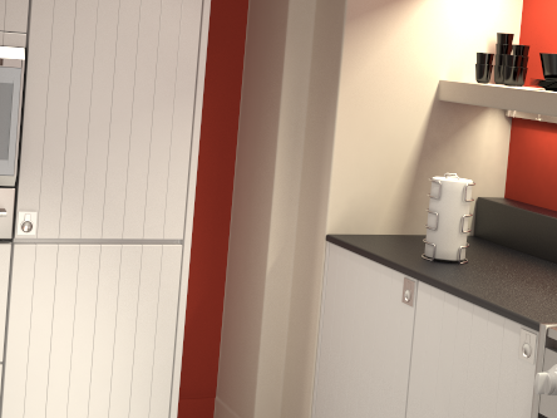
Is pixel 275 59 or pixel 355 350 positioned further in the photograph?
pixel 275 59

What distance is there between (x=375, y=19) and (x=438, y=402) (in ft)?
4.98

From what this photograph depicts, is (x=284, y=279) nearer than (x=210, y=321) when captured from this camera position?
Yes

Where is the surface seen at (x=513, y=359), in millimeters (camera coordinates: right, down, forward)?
(685, 435, 3292)

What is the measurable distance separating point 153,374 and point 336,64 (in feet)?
4.47

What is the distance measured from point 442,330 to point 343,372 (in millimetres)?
714

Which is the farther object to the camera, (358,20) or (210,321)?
(210,321)

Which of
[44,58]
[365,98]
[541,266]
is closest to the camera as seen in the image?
[44,58]

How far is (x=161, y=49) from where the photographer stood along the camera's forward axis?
395 cm

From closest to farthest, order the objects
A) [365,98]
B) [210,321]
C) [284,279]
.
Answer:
[365,98], [284,279], [210,321]

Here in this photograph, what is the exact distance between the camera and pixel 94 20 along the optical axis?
383cm

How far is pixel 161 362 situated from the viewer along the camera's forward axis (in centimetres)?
415

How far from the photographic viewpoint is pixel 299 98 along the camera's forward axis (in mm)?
4539

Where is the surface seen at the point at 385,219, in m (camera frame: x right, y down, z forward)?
(0.43, 0.04, 4.48)

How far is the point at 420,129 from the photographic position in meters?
4.48

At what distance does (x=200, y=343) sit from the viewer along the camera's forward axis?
5015mm

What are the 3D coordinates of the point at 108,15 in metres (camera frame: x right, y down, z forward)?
(-0.60, -0.68, 3.85)

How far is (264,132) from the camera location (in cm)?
466

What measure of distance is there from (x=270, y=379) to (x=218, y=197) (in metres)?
0.82

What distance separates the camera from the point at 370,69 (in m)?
4.35

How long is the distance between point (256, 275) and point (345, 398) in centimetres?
72

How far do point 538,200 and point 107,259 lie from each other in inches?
68.6

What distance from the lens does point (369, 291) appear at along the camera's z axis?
4078 millimetres
